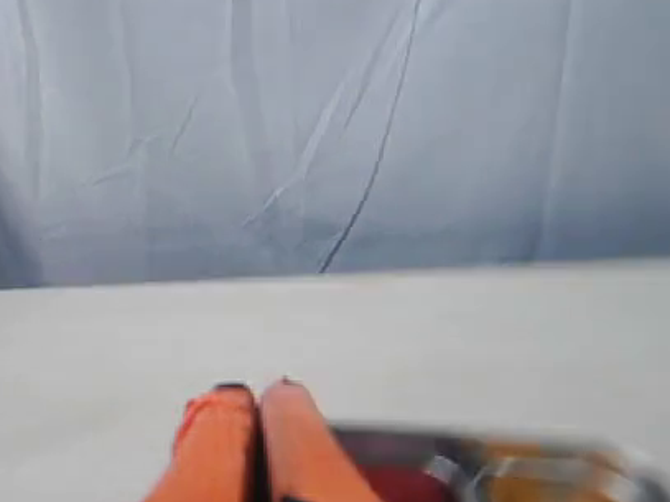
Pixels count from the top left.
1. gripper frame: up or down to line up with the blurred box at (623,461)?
down
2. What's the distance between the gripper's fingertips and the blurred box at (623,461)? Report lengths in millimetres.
346
